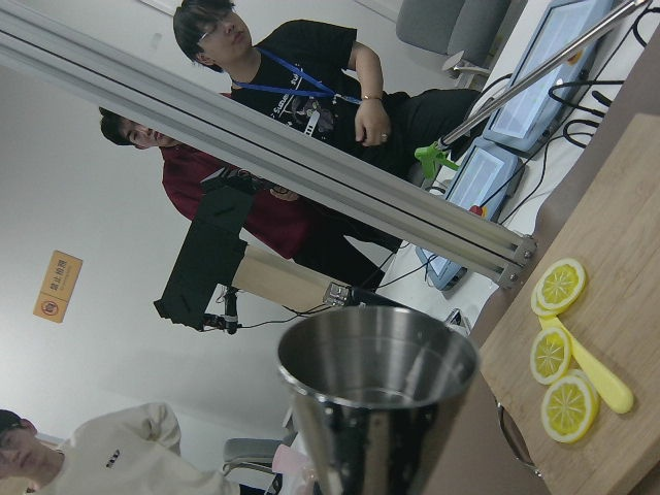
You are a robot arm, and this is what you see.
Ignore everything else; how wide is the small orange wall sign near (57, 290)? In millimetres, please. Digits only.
158
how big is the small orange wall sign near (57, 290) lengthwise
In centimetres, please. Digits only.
37.9
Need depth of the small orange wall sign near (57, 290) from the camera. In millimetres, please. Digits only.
2514
